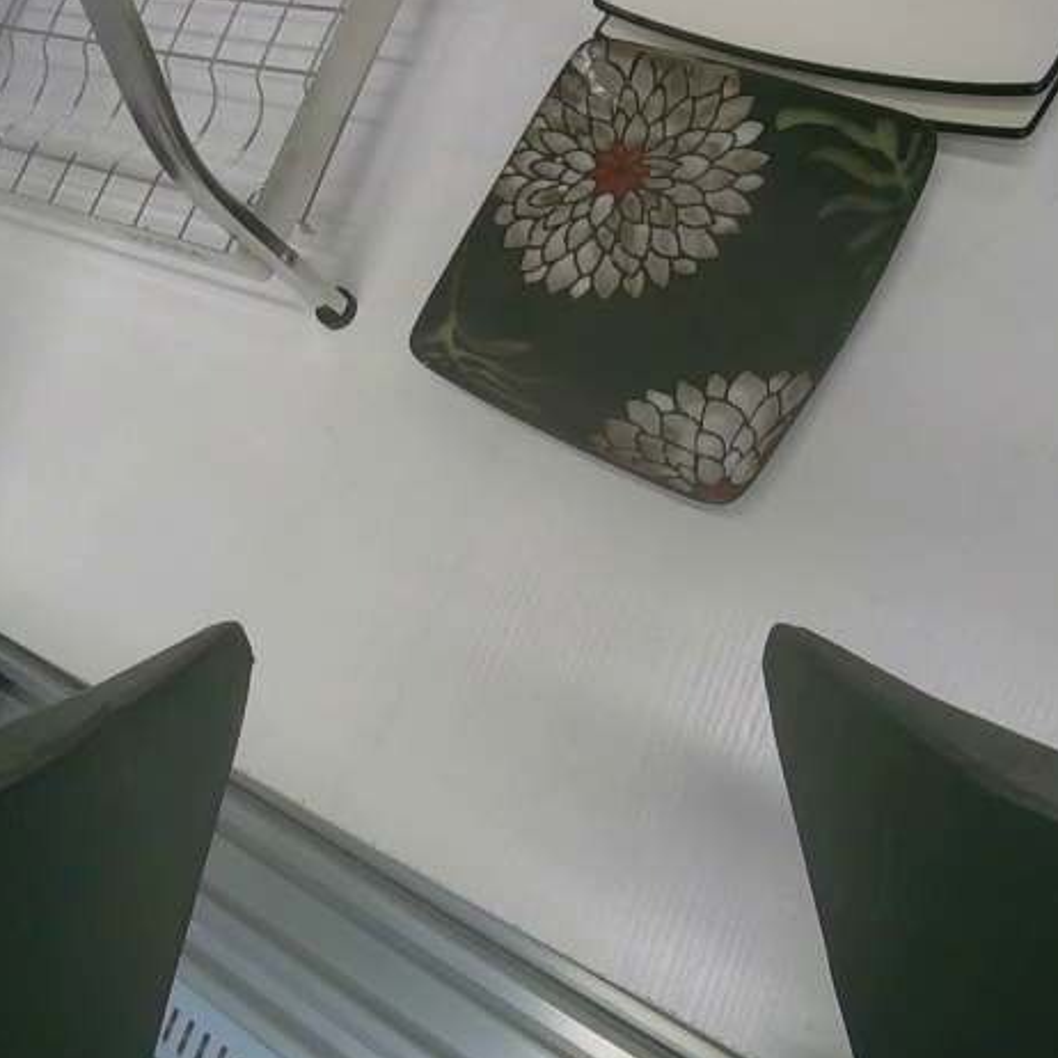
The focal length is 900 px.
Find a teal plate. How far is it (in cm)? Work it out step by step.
Location: (669, 262)
Edges: (570, 442), (771, 77)
Span in the image = √((771 - 570)² + (442 - 77)²) = 417 px
Actual span ≈ 19.5 cm
Distance from the camera = focal length · actual span / span in the image = 900 · 19.5 / 417 = 42.1 cm
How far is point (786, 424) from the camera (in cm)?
37.9
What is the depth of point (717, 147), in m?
0.42
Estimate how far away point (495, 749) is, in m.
0.42
